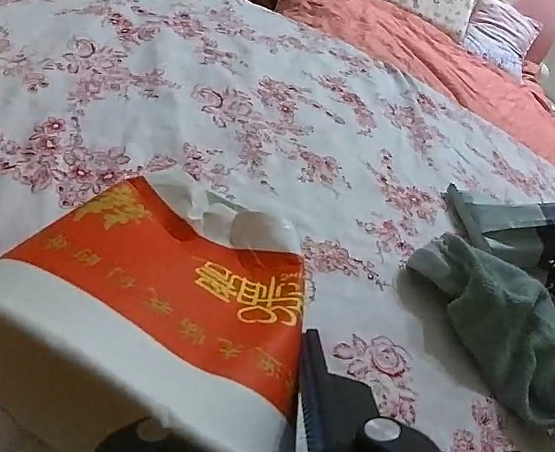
measured depth of the surface at (358, 441): 7.4 cm
the surface at (358, 441) / the surface at (90, 22) distance: 26.9 cm
depth of the surface at (542, 336): 17.7 cm
